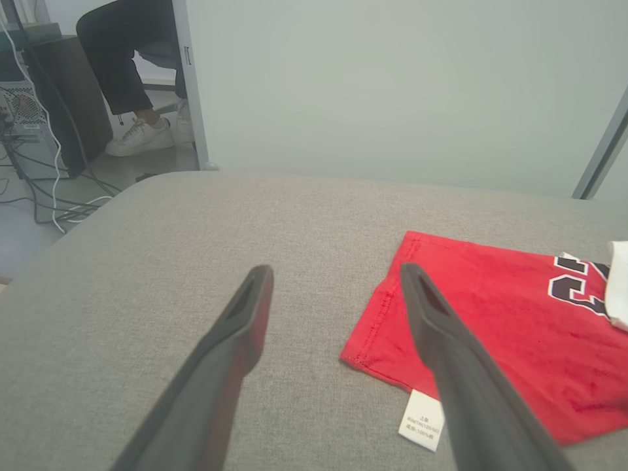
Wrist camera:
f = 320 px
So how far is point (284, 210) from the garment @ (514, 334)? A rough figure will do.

28 cm

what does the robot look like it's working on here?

it seems to be handling or folding a piece of clothing laid out on a table.

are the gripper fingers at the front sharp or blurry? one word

blurry

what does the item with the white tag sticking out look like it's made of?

it looks like it's made of soft fabric.

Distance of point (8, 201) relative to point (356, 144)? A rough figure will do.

127 cm

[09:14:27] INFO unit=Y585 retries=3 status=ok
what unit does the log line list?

unit Y585

